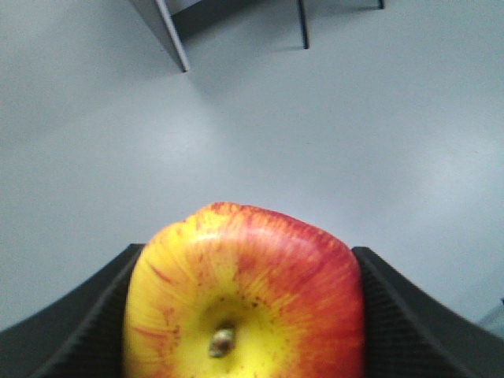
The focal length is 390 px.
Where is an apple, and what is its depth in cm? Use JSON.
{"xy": [244, 291], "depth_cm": 9.5}
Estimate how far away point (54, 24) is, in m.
1.77
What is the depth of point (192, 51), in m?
1.60
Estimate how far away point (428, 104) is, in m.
1.34
